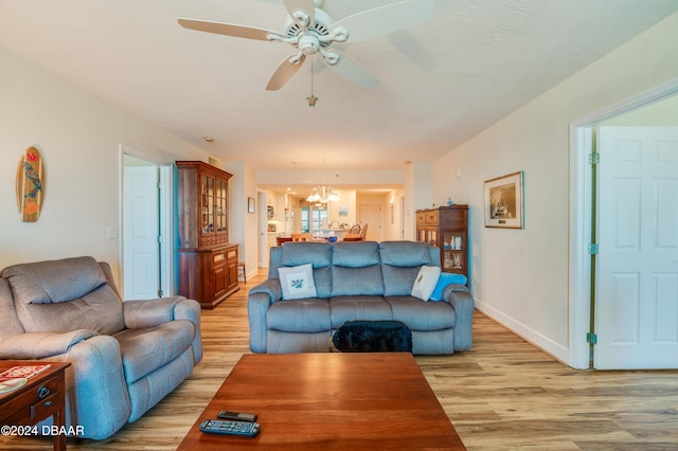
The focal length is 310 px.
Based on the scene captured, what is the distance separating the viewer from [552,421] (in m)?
1.99

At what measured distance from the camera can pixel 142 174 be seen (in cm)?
444

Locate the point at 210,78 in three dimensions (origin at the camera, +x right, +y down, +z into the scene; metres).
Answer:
(-1.15, -1.31, 2.74)

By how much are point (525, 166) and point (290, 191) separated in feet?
27.5

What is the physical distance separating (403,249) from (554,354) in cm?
174

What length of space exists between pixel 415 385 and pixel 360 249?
6.90 feet

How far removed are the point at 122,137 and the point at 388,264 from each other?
336cm

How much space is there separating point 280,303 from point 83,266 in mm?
1588

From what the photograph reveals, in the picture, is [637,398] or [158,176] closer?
[637,398]

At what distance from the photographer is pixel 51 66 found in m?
2.54

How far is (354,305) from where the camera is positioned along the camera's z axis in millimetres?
2943

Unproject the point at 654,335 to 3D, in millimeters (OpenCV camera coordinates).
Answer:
(2691, 936, 2627)

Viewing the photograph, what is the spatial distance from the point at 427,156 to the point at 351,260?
11.0ft

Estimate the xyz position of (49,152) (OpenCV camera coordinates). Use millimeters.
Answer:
(-2479, -621, 2633)

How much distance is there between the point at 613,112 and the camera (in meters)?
2.37

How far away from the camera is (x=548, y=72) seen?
2.64 m

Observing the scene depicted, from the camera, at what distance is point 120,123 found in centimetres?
346

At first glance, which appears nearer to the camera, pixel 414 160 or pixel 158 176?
pixel 158 176

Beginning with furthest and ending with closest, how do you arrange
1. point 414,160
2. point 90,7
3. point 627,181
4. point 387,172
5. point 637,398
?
point 387,172 > point 414,160 > point 627,181 > point 637,398 > point 90,7

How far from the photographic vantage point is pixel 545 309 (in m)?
3.09

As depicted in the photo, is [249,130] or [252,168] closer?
[249,130]

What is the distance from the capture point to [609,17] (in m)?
1.93

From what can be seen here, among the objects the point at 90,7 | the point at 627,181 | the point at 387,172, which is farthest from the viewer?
the point at 387,172
